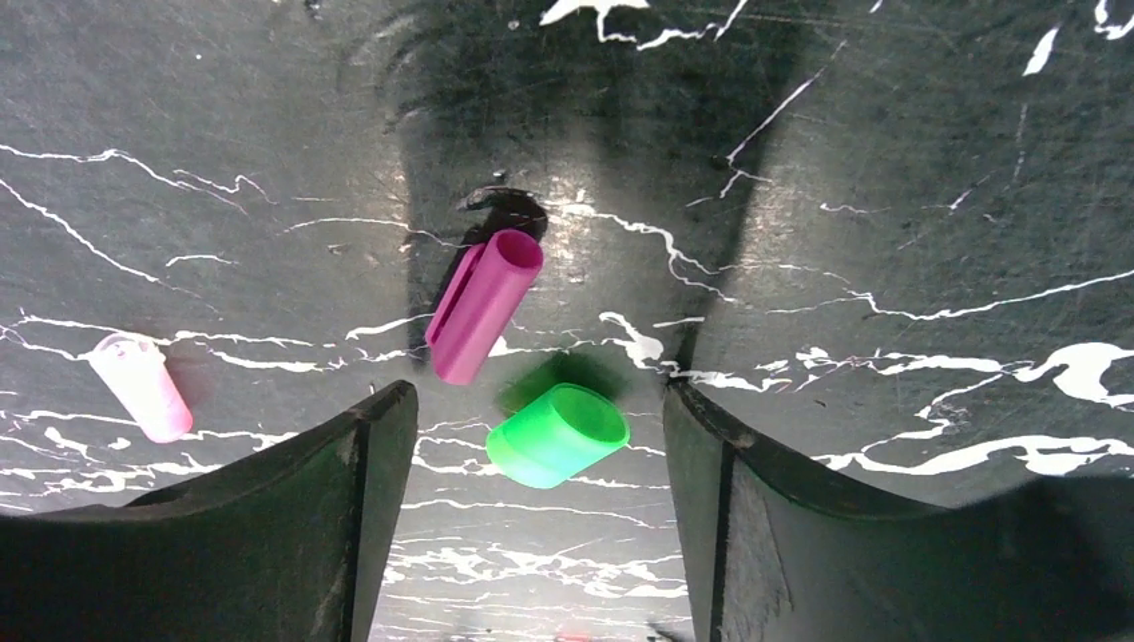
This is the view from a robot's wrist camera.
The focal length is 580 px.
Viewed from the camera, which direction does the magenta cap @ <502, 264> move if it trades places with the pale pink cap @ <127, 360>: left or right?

left

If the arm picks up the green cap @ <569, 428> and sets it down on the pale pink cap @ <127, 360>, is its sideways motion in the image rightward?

no

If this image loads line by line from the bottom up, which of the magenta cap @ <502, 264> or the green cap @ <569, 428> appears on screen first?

the green cap

